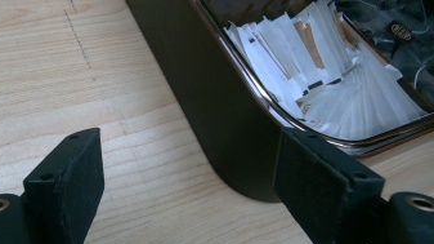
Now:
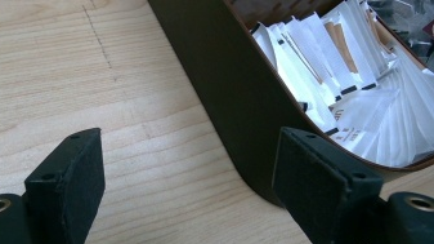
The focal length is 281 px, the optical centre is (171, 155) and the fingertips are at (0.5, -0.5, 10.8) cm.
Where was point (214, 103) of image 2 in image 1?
[190, 101]
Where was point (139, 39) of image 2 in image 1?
[118, 41]
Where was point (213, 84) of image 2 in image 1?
[186, 82]
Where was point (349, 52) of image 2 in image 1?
[317, 49]
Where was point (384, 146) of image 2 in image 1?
[345, 135]
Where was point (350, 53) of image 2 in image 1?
[318, 50]
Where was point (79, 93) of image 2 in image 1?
[58, 92]
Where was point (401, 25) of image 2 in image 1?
[366, 24]
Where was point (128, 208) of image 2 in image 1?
[103, 200]
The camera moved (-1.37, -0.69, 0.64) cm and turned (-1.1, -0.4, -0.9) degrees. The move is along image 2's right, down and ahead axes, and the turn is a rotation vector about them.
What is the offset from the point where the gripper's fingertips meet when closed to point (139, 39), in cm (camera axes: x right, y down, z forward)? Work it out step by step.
In image 1: (118, 41)
Lens distortion: small
Without the rotation = (118, 41) rotated by (1.1, 0.4, 0.9) degrees = (121, 34)
Shift in x = 121 − 139 = -18 px
Pixels from centre = 121 − 171 = -50 px
Depth = (focal length × move right − pixels from centre × move ahead) / shift = (281 × (-1.37) − (-50) × 0.64) / (-18) = (-384.97 − (-32)) / (-18) = -352.97 / (-18) = 19.6 cm
Right of the camera = (x − centre x) × depth / focal length = (139 − 171) × 19.6 / 281 = -2.2 cm
Down from the camera = (y − centre y) × depth / focal length = (39 − 155) × 19.6 / 281 = -8.1 cm
From the fingertips = (right, down, depth) − fingertips = (-2.2, -8.1, 19.6) − (0.5, -0.5, 10.8) = (-2.7, -7.6, 8.8) cm
Between the fingers? no
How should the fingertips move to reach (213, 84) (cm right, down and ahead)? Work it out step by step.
In image 1: (186, 82)
Lens distortion: small
Without the rotation = (186, 82) rotated by (1.1, 0.4, 0.9) degrees = (189, 76)
Shift in x = 189 − 213 = -24 px
Pixels from centre = 189 − 171 = 18 px
Depth = (focal length × move right − pixels from centre × move ahead) / shift = (281 × (-1.37) − 18 × 0.64) / (-24) = (-384.97 − 11.52) / (-24) = -396.49 / (-24) = 16.5 cm
Right of the camera = (x − centre x) × depth / focal length = (213 − 171) × 16.5 / 281 = 2.5 cm
Down from the camera = (y − centre y) × depth / focal length = (84 − 155) × 16.5 / 281 = -4.2 cm
From the fingertips = (right, down, depth) − fingertips = (2.5, -4.2, 16.5) − (0.5, -0.5, 10.8) = (2.0, -3.7, 5.7) cm
Between the fingers? no
